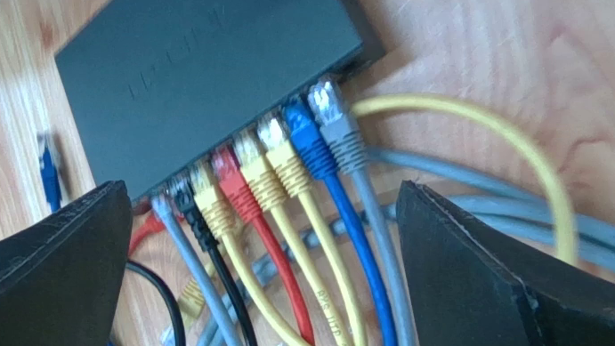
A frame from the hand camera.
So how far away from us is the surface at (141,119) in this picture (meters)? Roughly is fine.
The depth is 0.27 m.

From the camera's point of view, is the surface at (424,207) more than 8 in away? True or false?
false

